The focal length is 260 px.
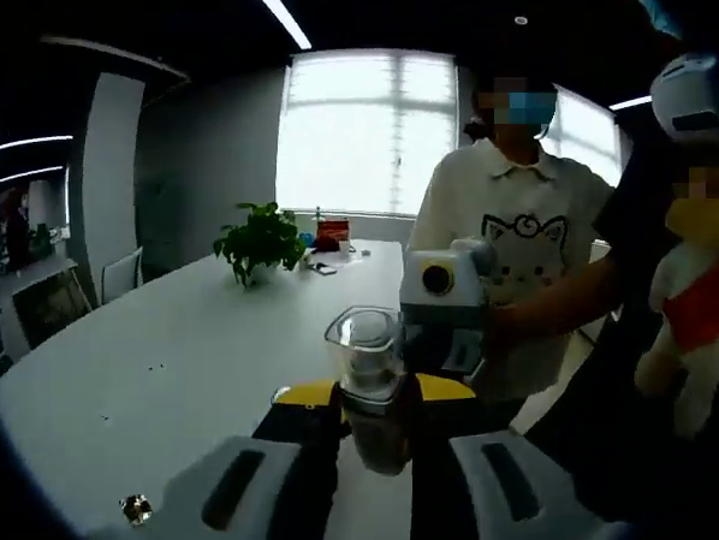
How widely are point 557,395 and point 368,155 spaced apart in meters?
2.569

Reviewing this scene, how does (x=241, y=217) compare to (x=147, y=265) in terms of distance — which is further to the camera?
(x=147, y=265)

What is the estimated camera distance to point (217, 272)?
3.766 feet

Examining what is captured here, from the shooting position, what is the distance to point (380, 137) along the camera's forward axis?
7.189 feet

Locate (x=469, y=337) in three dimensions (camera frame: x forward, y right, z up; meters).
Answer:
(0.188, 0.089, -0.055)

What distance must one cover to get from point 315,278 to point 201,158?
241.8 centimetres

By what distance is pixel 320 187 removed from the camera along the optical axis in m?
2.403

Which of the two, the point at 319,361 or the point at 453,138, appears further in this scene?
the point at 453,138

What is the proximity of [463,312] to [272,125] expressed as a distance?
2.697m

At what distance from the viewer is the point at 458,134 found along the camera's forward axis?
204.6cm

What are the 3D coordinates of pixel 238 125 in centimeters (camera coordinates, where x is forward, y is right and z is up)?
(220.8, -131.9, 155.9)

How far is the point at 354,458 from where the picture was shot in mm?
333

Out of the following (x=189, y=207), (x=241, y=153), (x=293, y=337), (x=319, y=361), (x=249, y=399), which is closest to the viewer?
(x=249, y=399)

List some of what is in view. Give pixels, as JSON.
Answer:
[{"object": "white table", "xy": [152, 372]}, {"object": "clear-capped bottle", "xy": [372, 390]}]

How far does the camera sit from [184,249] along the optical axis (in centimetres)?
266.0

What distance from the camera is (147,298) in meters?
0.786

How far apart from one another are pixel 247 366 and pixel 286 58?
2935 millimetres

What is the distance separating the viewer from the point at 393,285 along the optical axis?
1091 mm
